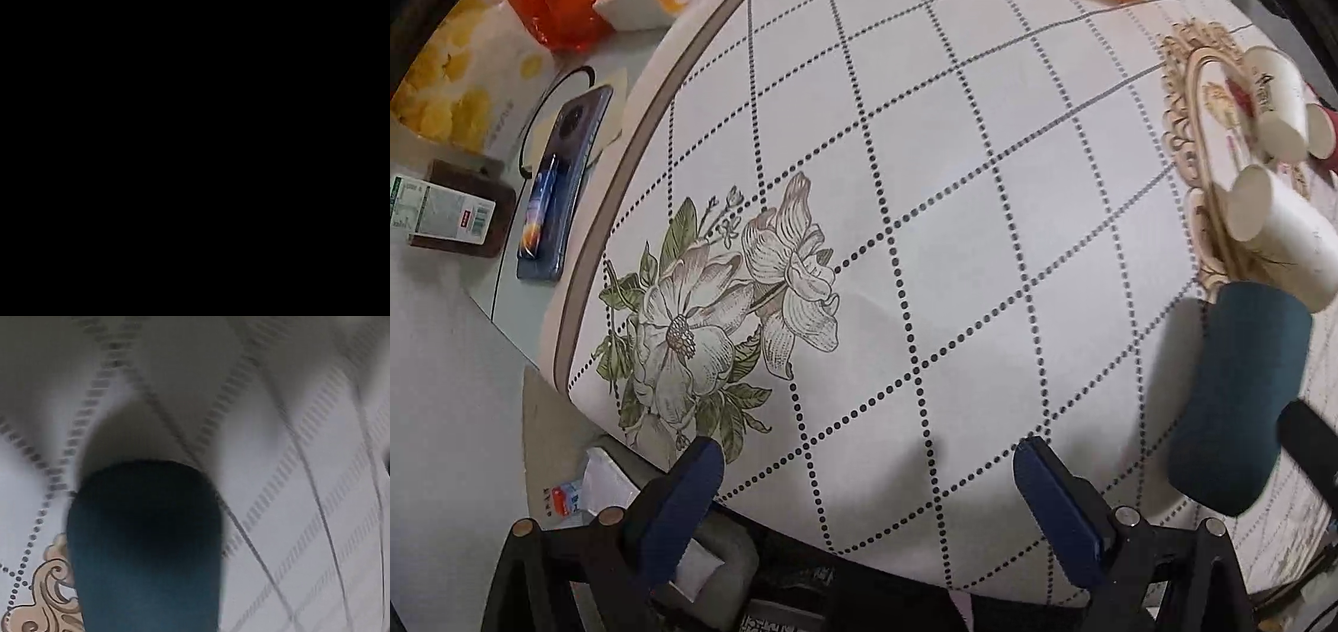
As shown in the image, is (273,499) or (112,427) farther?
(273,499)

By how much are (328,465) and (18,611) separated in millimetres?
258

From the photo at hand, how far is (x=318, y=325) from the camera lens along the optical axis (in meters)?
0.195

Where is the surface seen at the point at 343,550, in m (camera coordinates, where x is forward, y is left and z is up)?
(0.300, -0.151, -0.069)

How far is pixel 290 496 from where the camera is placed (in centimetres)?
24.2

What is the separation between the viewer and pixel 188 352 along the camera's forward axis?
0.570ft

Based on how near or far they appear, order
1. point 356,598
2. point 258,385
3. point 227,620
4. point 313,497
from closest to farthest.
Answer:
point 258,385
point 313,497
point 227,620
point 356,598

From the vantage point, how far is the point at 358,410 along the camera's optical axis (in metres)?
0.236

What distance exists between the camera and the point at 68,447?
168mm

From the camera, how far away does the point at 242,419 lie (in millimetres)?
202

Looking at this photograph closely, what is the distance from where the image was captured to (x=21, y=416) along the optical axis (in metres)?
0.151

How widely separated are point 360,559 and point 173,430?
26.4 cm

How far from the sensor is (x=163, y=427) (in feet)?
0.608

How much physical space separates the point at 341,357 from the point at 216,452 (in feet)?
0.395

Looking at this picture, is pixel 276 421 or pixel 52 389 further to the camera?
pixel 276 421

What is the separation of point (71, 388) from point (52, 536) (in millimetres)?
90

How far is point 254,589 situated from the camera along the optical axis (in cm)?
27.0

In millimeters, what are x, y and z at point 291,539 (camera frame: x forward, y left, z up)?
(263, -82, -52)

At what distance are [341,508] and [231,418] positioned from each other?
0.472ft

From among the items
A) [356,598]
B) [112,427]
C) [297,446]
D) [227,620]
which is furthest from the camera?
[356,598]

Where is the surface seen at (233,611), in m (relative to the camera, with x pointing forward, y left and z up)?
(0.272, -0.037, -0.120)

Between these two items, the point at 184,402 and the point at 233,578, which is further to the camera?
the point at 233,578

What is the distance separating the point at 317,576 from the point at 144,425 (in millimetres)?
228
